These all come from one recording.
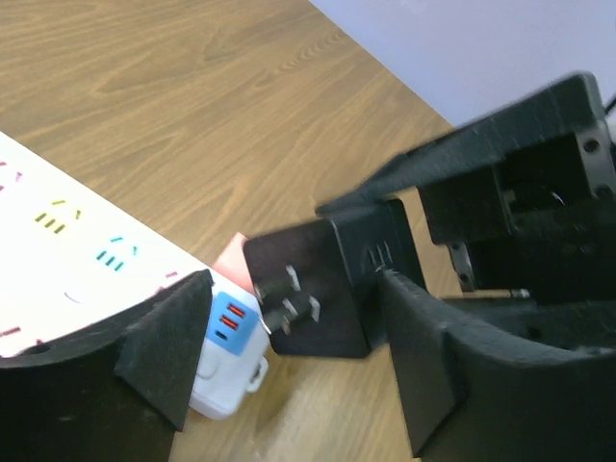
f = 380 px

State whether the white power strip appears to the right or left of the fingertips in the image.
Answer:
Left
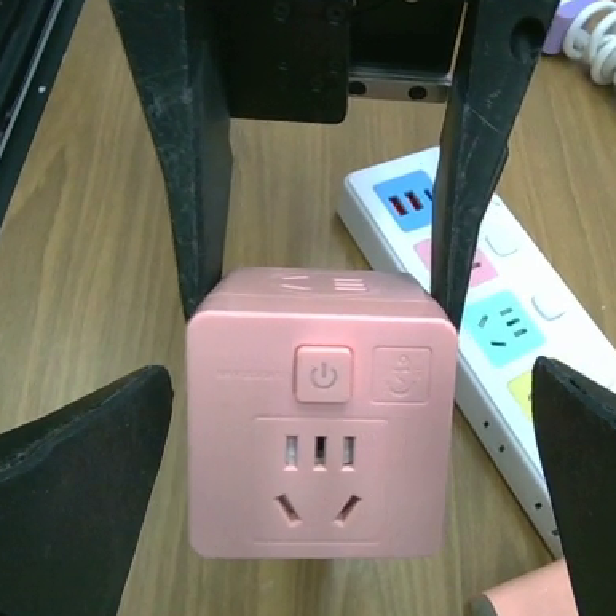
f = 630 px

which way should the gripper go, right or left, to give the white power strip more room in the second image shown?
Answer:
Left
